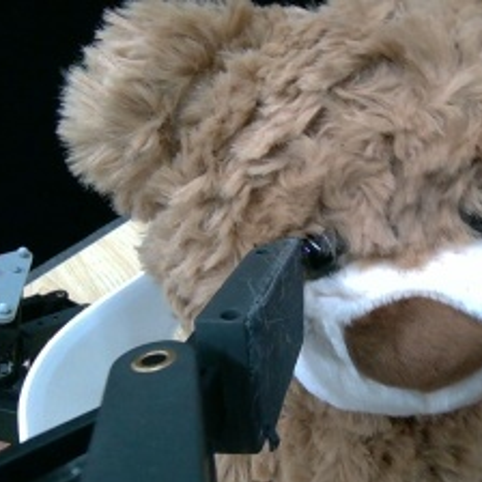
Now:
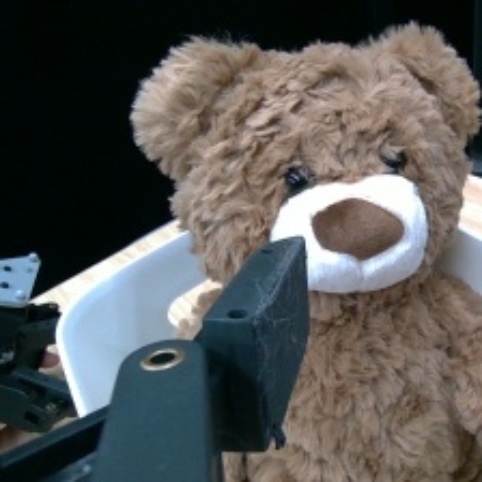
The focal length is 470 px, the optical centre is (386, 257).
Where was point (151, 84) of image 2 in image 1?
[81, 76]
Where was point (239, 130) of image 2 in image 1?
[222, 161]
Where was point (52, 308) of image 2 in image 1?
[62, 297]
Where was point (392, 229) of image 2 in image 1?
[480, 349]
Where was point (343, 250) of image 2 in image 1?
[398, 385]
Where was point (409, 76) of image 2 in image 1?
out of view
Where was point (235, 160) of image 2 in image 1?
[219, 211]
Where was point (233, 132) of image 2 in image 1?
[212, 165]
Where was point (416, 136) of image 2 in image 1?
out of view
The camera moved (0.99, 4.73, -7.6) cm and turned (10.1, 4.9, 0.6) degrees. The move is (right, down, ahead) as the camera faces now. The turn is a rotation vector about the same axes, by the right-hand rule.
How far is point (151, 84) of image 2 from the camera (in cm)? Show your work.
Same point in image 1: (81, 76)
Lens distortion: small
With the camera's turn undone = (81, 76) rotated by (-10.1, -4.9, -0.6) degrees = (37, 161)
Shift in x = 37 - 151 = -114 px
Pixels from centre = 37 - 386 = -349 px
Depth = (focal length * move right - pixels from centre * move ahead) / shift = (470 * 0.99 - (-349) * (-7.6)) / (-114) = (465.3 - 2652.4) / (-114) = -2187.1 / (-114) = 19.2 cm
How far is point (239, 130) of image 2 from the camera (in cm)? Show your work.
Same point in image 1: (222, 161)
Lens distortion: small
With the camera's turn undone = (222, 161) rotated by (-10.1, -4.9, -0.6) degrees = (179, 245)
Shift in y = 245 - 130 = 115 px
Pixels from centre = 245 - 257 = -12 px
Depth = (focal length * move down - pixels from centre * move ahead) / shift = (470 * 4.73 - (-12) * (-7.6)) / 115 = (2223.1 - 91.2) / 115 = 2131.9 / 115 = 18.5 cm
